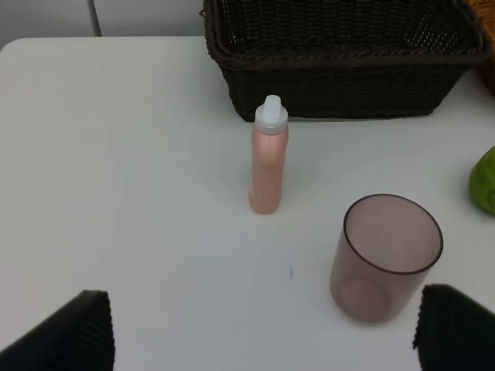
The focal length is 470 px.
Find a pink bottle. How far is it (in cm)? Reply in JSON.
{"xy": [268, 162], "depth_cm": 41.4}
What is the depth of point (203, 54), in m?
0.64
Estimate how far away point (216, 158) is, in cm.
51.8
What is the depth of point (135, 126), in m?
0.54
